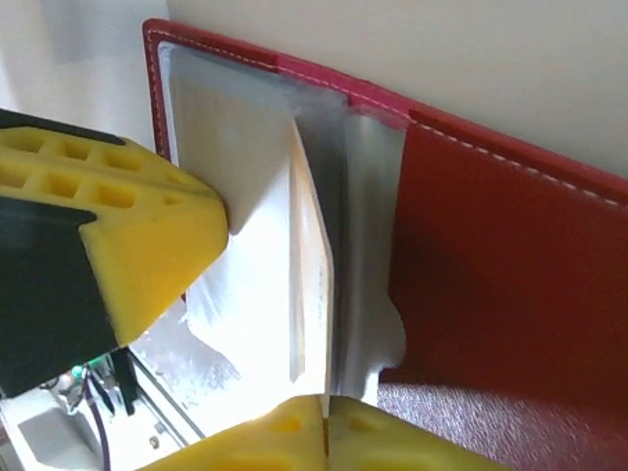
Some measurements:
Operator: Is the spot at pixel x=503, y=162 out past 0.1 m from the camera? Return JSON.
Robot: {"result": false}
